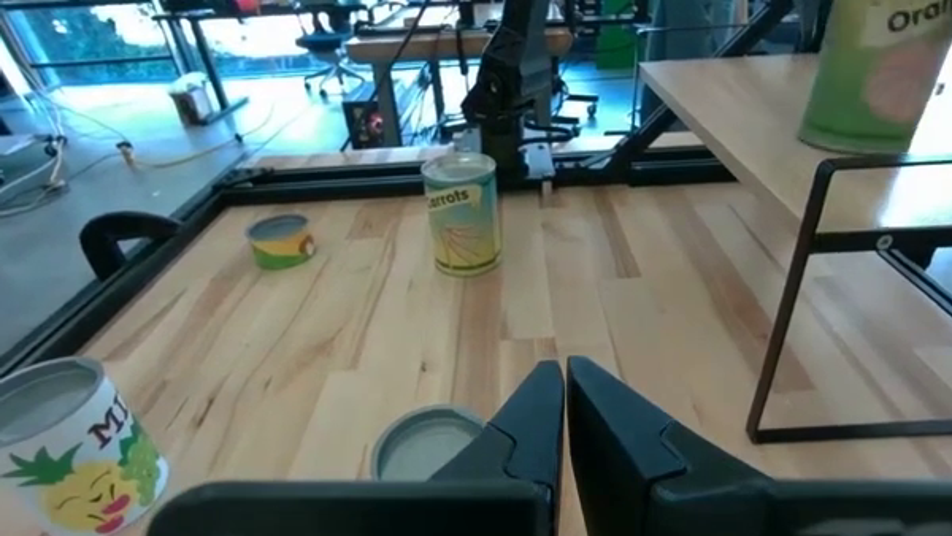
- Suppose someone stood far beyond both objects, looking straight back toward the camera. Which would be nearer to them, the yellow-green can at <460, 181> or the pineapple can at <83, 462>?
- The yellow-green can.
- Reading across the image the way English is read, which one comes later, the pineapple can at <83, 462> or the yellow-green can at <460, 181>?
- The yellow-green can.
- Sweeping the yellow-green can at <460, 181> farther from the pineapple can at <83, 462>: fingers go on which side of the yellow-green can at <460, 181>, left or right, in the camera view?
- Left.
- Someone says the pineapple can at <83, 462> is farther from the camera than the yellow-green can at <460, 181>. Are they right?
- No.
